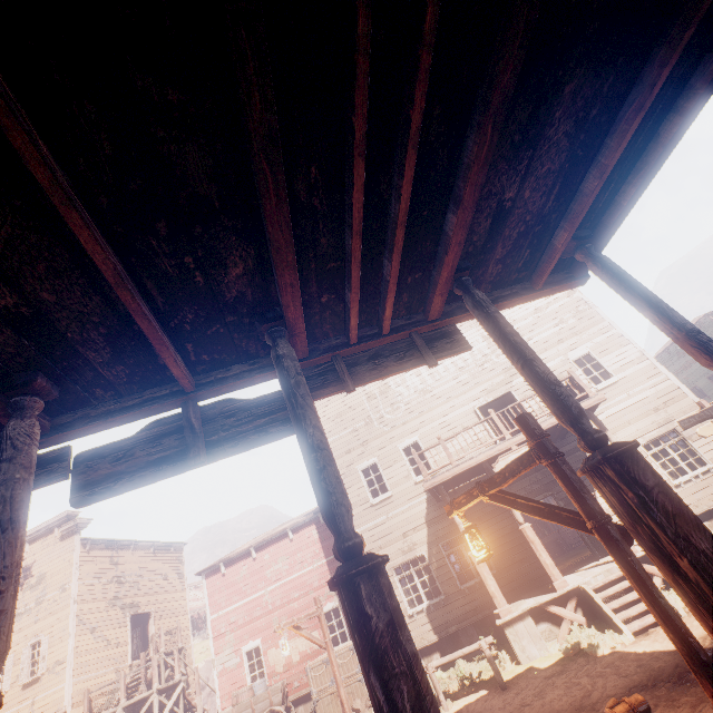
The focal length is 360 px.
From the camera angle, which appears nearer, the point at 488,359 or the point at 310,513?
the point at 488,359

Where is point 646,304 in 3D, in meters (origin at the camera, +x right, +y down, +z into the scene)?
(2.91, -0.52, 3.57)

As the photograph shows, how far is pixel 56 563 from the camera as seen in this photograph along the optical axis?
61.9ft

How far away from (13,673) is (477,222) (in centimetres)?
2710

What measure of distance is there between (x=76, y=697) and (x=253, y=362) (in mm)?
22344

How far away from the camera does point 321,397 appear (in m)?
3.56

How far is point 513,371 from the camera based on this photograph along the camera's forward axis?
50.5 ft

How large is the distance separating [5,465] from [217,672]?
19452 millimetres

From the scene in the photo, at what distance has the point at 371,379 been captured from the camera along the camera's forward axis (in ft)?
12.1

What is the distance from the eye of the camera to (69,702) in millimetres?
15438

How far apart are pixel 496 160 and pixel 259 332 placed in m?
2.52

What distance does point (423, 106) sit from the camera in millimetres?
2209

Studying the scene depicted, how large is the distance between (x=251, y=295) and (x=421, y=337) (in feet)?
6.36

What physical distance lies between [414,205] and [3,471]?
357 cm

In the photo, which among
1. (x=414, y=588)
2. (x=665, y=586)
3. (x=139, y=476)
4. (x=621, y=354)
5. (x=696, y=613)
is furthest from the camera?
(x=414, y=588)

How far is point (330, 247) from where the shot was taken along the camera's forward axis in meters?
2.99

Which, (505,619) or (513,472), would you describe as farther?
(505,619)

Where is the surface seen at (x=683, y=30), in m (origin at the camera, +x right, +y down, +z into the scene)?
(2.29, -2.28, 2.49)

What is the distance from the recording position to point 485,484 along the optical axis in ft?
13.5

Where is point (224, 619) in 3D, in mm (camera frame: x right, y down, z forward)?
(-6261, 12495, 16906)

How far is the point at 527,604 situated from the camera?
9656 millimetres

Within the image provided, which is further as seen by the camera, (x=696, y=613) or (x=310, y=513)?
(x=310, y=513)

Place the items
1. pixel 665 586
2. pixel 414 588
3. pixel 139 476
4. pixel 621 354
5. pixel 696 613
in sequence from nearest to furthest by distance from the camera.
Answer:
pixel 696 613
pixel 139 476
pixel 665 586
pixel 621 354
pixel 414 588
